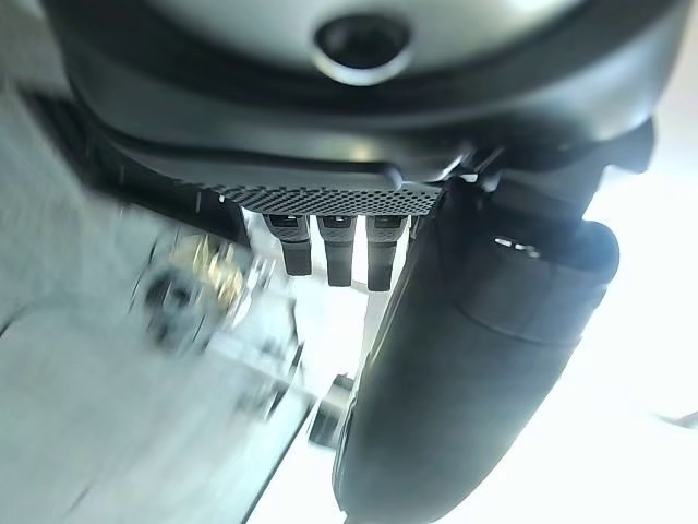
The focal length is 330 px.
What is the distance between the camera and pixel (62,247) in inches?
28.6in
Let me know the depth of pixel (38,228). Give it in inches.
26.3in
What depth would a depth sensor at the camera report for pixel (23,248) in inches?
25.8in
Give me the range from the camera to pixel (396,173). Give it in inches.
2.5in
Ranking pixel (457,123) and pixel (116,286) by distance from the camera, which comes out farther?
pixel (116,286)
distance camera pixel (400,391)
Give it in inches.
3.0in
Estimate the real-world distance between pixel (38,228) and pixel (116,286). Give it in inches.
9.6in
